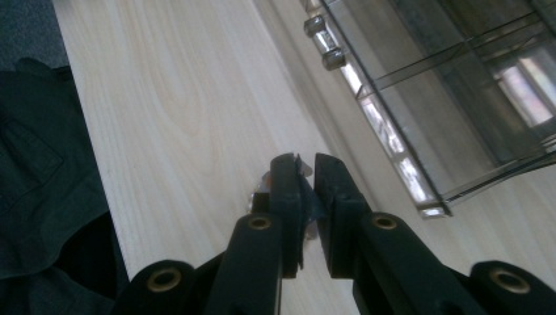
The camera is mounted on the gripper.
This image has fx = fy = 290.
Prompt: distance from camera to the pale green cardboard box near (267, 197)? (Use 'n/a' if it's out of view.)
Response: n/a

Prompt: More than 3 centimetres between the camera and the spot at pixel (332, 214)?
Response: yes

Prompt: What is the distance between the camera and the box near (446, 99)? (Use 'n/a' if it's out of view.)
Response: 19.6 centimetres

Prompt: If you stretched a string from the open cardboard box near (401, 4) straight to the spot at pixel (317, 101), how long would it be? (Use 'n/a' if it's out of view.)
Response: n/a

